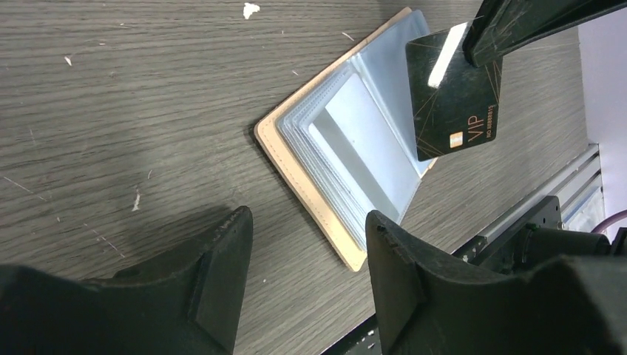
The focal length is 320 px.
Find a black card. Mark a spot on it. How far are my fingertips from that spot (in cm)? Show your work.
Where the fingertips would meet: pixel (308, 218), depth ≈ 14.9 cm
Black card: pixel (455, 89), depth ≈ 18.6 cm
Forward = object depth - fingertip depth = 18.6 - 14.9 = 3.7 cm
Right of the fingertips ≈ 8.6 cm
Down from the fingertips ≈ -7.1 cm
Total distance = √(forward² + right² + down²) = √(3.7² + 8.6² + (-7.1)²) = 11.7 cm
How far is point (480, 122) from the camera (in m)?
0.203
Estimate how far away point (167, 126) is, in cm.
13.6
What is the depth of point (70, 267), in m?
0.117
